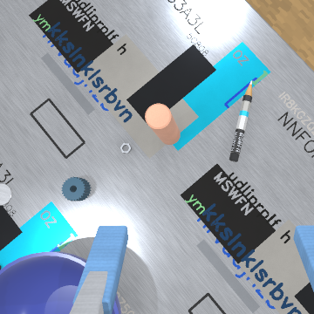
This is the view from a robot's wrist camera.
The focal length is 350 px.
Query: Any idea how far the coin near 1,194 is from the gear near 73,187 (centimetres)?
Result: 8
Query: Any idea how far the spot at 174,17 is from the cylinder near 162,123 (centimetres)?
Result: 15
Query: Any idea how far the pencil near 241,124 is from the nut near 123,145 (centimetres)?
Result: 12
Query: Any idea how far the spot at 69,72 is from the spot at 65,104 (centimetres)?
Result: 3
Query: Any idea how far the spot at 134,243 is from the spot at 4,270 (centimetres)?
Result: 11
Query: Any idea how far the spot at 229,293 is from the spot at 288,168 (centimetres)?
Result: 13
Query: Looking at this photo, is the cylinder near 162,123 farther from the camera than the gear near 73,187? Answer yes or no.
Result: No
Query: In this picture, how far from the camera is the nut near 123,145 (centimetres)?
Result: 36
